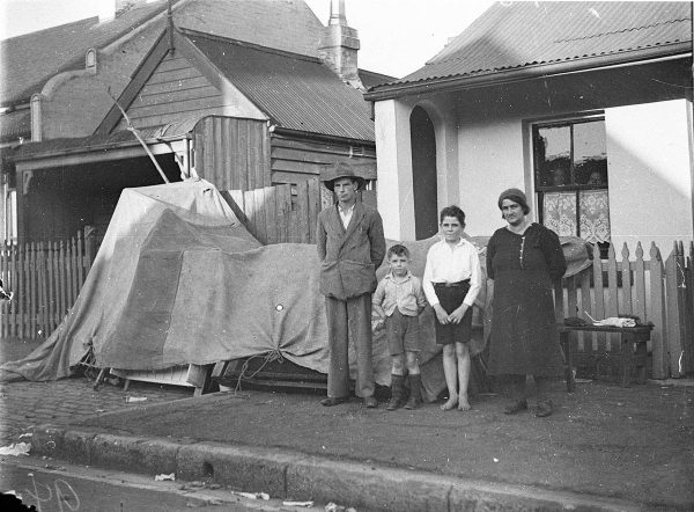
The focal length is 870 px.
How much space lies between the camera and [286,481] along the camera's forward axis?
17.8 feet

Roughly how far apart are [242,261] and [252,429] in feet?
9.83

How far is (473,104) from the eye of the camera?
41.0 feet

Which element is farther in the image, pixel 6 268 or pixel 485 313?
pixel 6 268

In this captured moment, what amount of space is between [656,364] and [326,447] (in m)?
4.33

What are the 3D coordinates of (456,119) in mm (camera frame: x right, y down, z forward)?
(1602, -1991, 12703)

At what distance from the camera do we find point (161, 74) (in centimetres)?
1706

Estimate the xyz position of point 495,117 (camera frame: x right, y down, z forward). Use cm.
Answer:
(210, -196, 1227)

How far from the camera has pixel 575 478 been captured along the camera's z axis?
4793 millimetres

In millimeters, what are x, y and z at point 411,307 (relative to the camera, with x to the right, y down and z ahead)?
(546, 437, 7367)

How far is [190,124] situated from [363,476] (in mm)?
8667

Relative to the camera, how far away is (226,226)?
1091cm

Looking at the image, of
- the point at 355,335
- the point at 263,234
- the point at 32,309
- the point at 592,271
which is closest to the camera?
the point at 355,335

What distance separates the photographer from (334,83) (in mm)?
19359

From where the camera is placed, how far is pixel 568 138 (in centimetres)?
1187

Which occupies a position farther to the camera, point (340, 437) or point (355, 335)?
point (355, 335)

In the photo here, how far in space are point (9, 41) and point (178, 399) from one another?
2316cm

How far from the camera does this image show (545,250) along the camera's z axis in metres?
6.99

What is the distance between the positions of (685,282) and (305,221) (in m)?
4.87

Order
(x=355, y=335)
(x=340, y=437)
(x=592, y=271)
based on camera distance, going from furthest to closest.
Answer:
(x=592, y=271) > (x=355, y=335) > (x=340, y=437)

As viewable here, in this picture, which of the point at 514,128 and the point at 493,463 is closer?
the point at 493,463

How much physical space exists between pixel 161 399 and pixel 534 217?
5857mm

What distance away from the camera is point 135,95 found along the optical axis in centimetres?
1752
